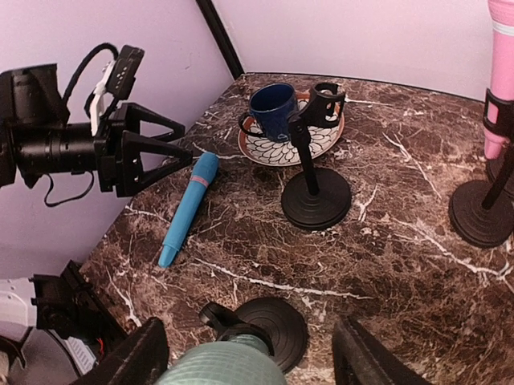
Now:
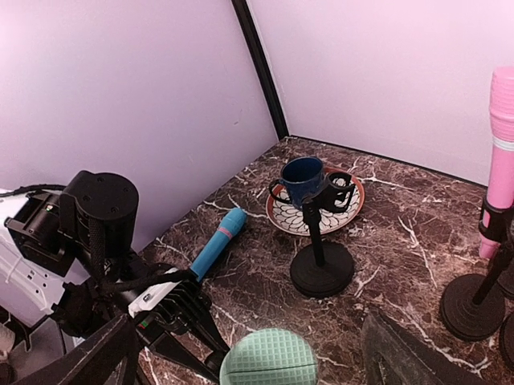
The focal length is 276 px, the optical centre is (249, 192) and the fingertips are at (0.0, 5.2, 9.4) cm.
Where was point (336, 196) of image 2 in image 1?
[325, 109]
